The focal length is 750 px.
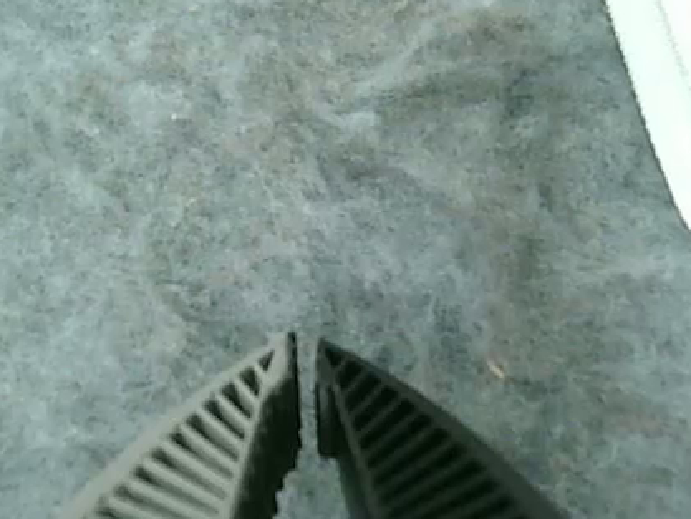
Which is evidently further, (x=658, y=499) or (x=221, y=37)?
(x=221, y=37)

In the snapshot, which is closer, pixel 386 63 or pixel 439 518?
pixel 439 518

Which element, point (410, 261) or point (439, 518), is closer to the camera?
point (439, 518)

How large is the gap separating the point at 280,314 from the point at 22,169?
0.219 feet

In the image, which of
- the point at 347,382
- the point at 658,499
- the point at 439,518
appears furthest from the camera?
the point at 658,499

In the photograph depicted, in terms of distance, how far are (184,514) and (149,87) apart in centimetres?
11.5

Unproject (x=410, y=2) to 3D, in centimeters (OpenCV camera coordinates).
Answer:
(1.5, -6.0, 17.7)

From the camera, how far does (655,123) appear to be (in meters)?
0.16

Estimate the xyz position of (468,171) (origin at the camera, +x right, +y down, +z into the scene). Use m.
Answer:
(0.028, -0.020, 0.169)

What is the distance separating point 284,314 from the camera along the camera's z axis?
16.2cm

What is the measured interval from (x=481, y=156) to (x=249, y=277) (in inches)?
2.32

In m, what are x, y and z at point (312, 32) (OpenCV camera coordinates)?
(-0.008, -0.054, 0.180)

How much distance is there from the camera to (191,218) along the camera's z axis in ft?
0.56

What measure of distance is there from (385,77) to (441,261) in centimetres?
4.5

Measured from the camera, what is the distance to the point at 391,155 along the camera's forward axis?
169 mm

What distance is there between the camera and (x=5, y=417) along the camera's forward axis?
0.515ft

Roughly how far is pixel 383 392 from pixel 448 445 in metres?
0.02

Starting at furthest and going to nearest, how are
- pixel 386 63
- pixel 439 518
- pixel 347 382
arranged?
1. pixel 386 63
2. pixel 347 382
3. pixel 439 518

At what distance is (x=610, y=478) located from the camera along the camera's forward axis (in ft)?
0.51

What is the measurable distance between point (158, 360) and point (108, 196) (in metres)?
0.04

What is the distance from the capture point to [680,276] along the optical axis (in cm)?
16.3

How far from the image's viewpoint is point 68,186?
0.17 meters

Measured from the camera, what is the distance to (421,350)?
0.16 metres
